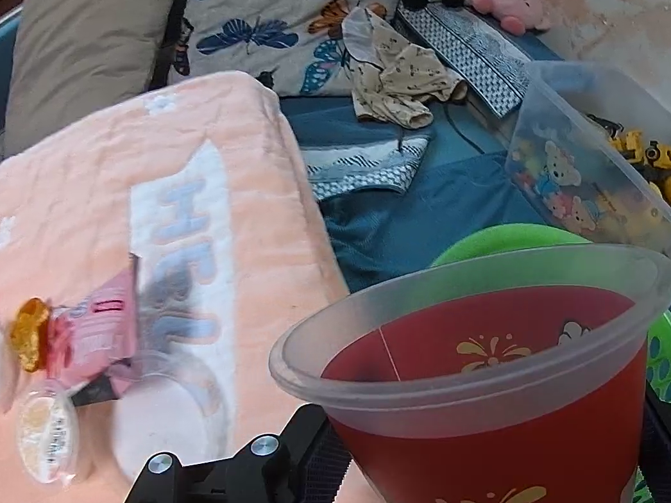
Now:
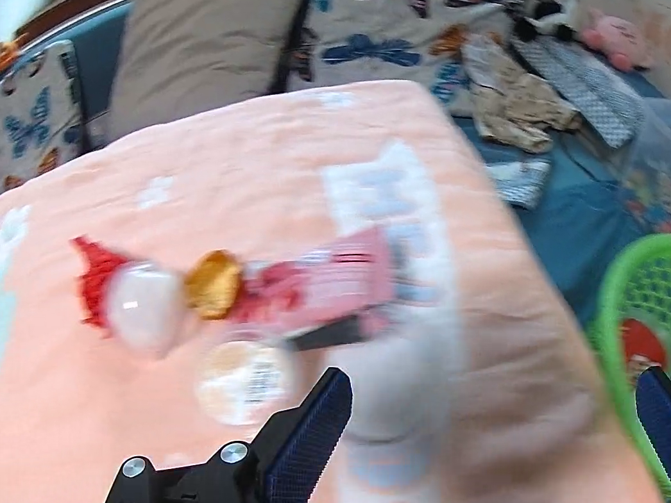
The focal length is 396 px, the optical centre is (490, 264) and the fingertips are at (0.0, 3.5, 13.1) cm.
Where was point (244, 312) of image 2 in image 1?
[48, 365]
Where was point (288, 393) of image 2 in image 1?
[69, 453]
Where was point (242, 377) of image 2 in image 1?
[47, 434]
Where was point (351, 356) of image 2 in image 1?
[126, 409]
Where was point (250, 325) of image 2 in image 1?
[50, 379]
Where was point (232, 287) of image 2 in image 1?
[37, 339]
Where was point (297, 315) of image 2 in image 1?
[70, 372]
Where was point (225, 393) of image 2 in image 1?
[36, 451]
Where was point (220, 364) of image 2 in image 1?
[32, 421]
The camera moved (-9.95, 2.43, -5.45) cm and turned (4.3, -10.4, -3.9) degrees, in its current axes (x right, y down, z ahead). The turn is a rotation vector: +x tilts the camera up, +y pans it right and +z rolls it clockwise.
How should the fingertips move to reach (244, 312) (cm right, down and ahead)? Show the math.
In image 1: (48, 365)
Lens distortion: too large to triangulate
Depth by eye: about 21.4 cm
Right of the camera: about -15.6 cm
Down from the camera: about 3.0 cm
Offset = (right, down, depth) - fingertips = (-15.6, 3.0, 21.4) - (0.0, 3.5, 13.1) = (-15.6, -0.5, 8.3) cm
Between the fingers? no
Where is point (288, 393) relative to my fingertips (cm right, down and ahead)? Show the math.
In image 1: (69, 453)
Lens distortion: too large to triangulate
Depth by eye: about 18.9 cm
Right of the camera: about -11.1 cm
Down from the camera: about 7.1 cm
Offset = (right, down, depth) - fingertips = (-11.1, 7.1, 18.9) - (0.0, 3.5, 13.1) = (-11.1, 3.6, 5.8) cm
Between the fingers? no
